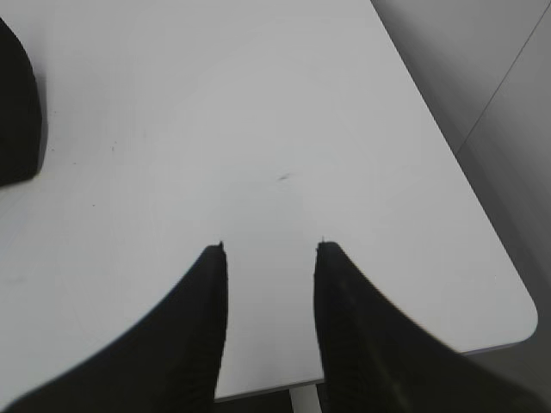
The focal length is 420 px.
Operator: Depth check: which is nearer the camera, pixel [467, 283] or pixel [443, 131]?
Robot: pixel [467, 283]
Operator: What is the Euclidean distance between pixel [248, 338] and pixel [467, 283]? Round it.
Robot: 18 cm
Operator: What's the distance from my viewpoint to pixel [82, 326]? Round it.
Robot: 31 cm
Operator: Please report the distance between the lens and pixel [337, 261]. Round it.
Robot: 11 cm
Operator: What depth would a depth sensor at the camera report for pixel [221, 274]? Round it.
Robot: 10 cm
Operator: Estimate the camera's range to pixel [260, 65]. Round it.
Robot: 47 cm
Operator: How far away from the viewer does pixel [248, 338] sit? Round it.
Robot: 31 cm
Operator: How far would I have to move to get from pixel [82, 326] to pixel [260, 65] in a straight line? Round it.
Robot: 31 cm
